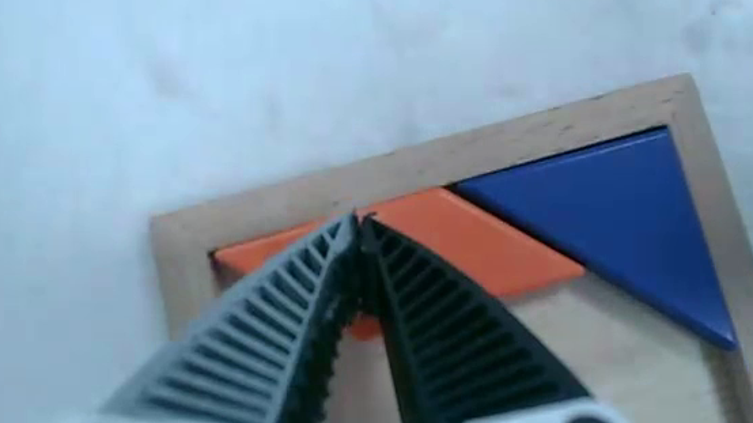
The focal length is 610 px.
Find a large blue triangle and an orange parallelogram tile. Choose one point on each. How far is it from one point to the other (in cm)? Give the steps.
Large blue triangle: pixel (610, 204), depth ≈ 12.7 cm
Orange parallelogram tile: pixel (484, 246), depth ≈ 12.4 cm
Offset across the image ≈ 2.8 cm
Depth offset = 12.7 − 12.4 = 0.3 cm
Total distance = √(offset across the image² + depth offset²) = √(2.8² + 0.3²) = 2.8 cm
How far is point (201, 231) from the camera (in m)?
0.124
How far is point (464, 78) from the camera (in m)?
0.139
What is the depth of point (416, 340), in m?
0.093
